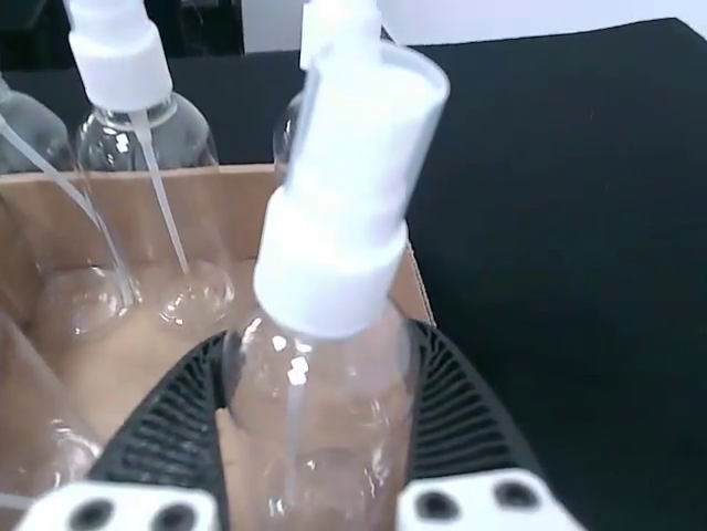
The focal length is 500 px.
The camera sees point (581, 215) at a depth of 26.2 cm.
The real-world distance between point (262, 33) and point (567, 224) is approximately 114.0 cm.
A straight line from point (183, 353) to point (492, 355) would be 12.4 cm long.
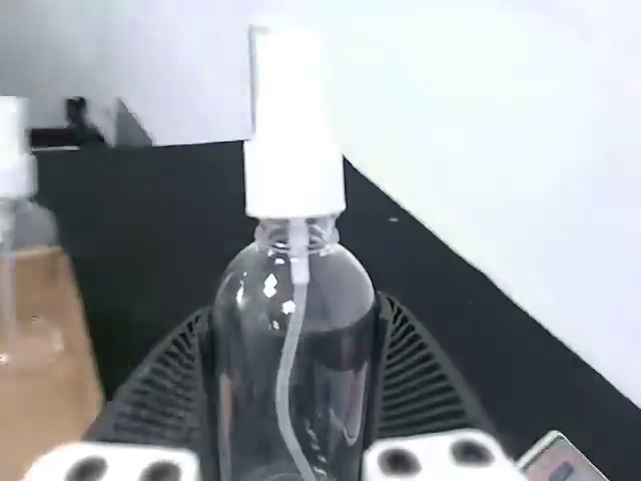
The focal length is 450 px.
The camera sees point (559, 423) at a depth of 32.4 cm.
The real-world distance between point (576, 407) and the box seen at (41, 362) is approximately 35.9 cm.
A straight line from point (471, 328) to point (559, 423) would be 8.9 cm long.
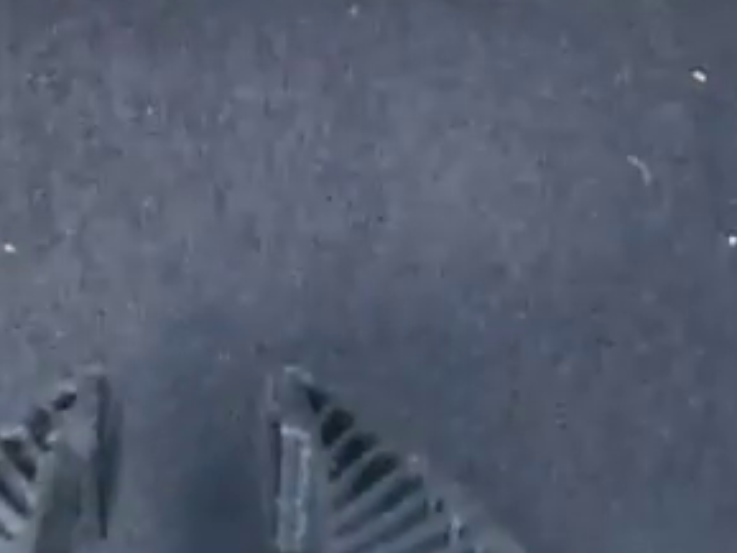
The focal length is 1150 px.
The camera sees point (399, 143) at a depth of 14.6 cm.
The real-world distance between point (411, 93) and point (728, 197) is approximately 4.2 cm.
A straight line from point (605, 210) to point (399, 143) would be 2.6 cm long.
